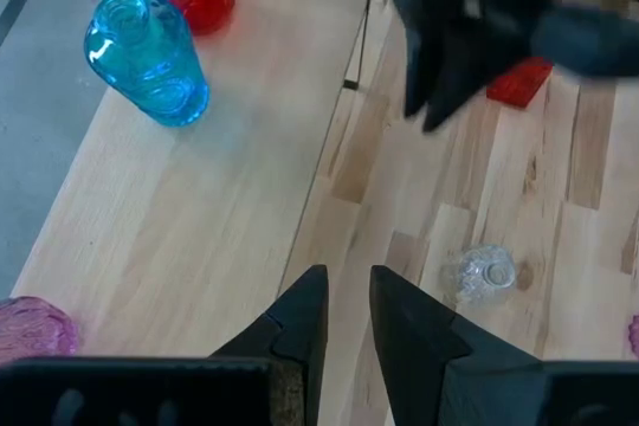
Q: Sideways adjustment for the pink vase at (20, 327)? Answer in a sentence.
A: With respect to the gripper tips, the lateral displacement of the pink vase at (20, 327) is 0.194 metres left.
Q: The round teal-blue vase at (141, 55), left of the hand or right of it? Answer in a sentence.
A: To grasp the round teal-blue vase at (141, 55), the jaws have to slide left.
Q: Determine if the end effector, advanced 0.07 metres along its pointing direction, would still be short of the round teal-blue vase at (141, 55). Reply YES or NO.
A: YES
Q: The pink vase at (20, 327) — how far ahead of the fingertips along the approach axis? Answer in a sentence.
A: Along the gripper's pointing direction, the pink vase at (20, 327) lies ahead of the fingertips by 0.099 metres.
